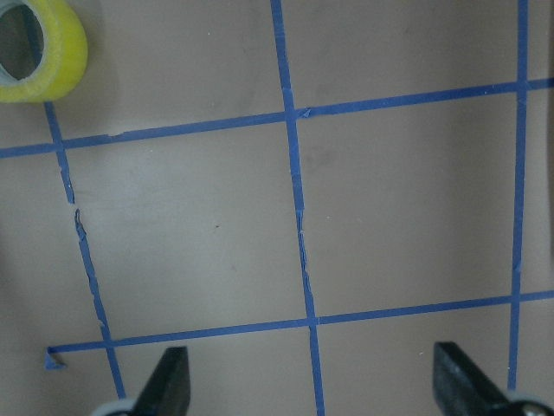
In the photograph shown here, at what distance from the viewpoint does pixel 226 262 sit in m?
0.458

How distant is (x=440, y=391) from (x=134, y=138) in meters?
0.376

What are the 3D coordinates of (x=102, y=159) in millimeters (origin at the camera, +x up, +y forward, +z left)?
(52, 427, 187)

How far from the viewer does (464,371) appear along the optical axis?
0.122 meters

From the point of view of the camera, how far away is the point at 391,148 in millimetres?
425

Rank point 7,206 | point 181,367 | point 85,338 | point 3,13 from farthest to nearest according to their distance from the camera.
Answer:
point 85,338, point 7,206, point 3,13, point 181,367

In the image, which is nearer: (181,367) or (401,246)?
(181,367)

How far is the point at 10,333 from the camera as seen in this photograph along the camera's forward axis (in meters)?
0.480

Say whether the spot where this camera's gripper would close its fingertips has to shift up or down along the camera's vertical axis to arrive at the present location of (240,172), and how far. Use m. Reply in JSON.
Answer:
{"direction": "up", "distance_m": 0.095}

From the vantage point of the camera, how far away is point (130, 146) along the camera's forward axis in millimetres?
424

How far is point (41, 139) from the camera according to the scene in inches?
16.61

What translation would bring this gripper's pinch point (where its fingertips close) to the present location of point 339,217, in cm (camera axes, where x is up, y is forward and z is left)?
(4.8, 28.5, -5.6)

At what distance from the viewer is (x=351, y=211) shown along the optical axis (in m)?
0.443

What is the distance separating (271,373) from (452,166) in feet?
1.057

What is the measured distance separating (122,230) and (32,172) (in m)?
0.112

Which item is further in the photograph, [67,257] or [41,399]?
[41,399]

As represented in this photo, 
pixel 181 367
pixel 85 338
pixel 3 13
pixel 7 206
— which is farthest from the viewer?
pixel 85 338

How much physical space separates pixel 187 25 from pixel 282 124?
0.437 ft

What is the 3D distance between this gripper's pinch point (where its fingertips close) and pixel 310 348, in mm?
347

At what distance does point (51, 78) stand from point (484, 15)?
1.357 feet

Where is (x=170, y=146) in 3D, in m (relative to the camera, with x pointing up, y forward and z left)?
(0.065, 0.424, 0.113)

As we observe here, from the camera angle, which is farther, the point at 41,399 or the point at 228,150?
the point at 41,399

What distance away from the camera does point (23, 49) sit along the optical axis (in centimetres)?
40.1

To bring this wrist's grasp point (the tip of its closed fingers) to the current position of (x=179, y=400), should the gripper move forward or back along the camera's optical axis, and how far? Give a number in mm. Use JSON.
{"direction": "back", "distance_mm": 29}

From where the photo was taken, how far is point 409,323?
18.85 inches

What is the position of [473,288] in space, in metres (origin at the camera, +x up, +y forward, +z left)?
(-0.093, 0.467, -0.227)

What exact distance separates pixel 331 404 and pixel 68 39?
49.7 centimetres
